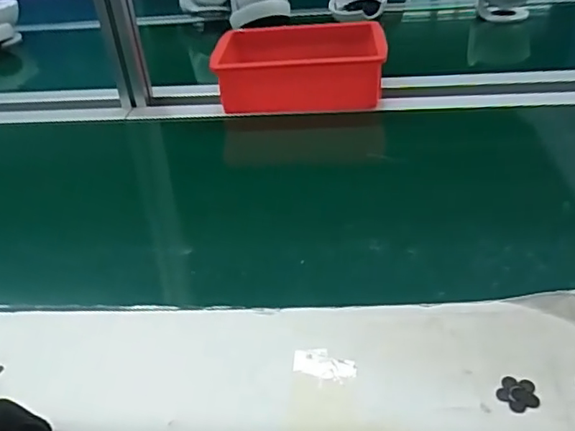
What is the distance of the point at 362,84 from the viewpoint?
0.769 meters

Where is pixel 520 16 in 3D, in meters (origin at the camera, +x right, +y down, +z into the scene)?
(0.455, -0.389, 1.102)

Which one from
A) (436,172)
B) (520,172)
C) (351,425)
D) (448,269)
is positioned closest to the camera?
(351,425)

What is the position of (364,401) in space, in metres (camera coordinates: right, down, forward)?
(0.053, 0.126, 0.383)

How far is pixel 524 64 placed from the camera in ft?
3.725

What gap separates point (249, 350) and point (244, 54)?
1.869 ft

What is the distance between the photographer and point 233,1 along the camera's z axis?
111.0 cm

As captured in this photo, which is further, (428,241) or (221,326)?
(428,241)

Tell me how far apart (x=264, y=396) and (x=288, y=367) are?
3.0cm

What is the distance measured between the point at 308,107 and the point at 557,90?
35.9cm

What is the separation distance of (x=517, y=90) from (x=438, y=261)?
1.424ft

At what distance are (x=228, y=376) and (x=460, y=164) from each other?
17.48 inches

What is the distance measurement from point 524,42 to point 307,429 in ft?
3.297

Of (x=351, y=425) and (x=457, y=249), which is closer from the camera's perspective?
(x=351, y=425)

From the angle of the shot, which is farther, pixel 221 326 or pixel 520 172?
pixel 520 172

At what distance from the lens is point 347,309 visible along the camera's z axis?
456 millimetres

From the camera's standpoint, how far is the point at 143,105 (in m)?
0.846

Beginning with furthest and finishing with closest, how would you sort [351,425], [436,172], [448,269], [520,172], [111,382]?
[436,172] → [520,172] → [448,269] → [111,382] → [351,425]

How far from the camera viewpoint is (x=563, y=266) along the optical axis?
0.488 meters

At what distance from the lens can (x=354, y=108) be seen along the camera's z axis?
2.583 feet

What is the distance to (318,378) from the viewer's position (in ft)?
1.306

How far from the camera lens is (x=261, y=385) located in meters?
0.395

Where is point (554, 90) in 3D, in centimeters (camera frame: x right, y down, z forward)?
(38.3, -17.9, 80.7)
